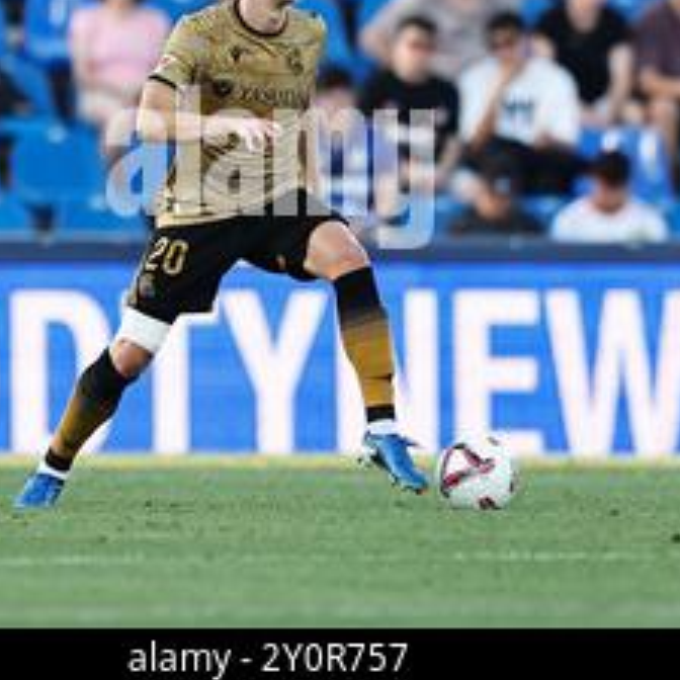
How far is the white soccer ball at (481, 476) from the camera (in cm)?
1343.8
